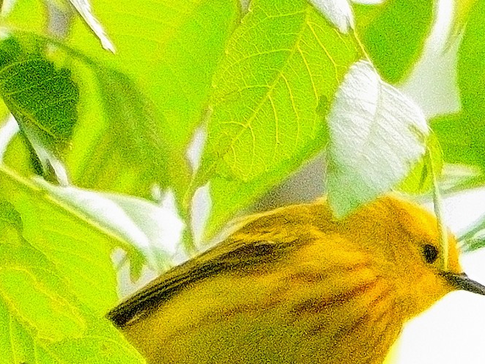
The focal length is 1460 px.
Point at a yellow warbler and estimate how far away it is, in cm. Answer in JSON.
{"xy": [291, 306], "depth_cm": 39.1}
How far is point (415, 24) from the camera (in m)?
0.381
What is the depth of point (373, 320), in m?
0.404
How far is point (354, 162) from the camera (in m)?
0.262
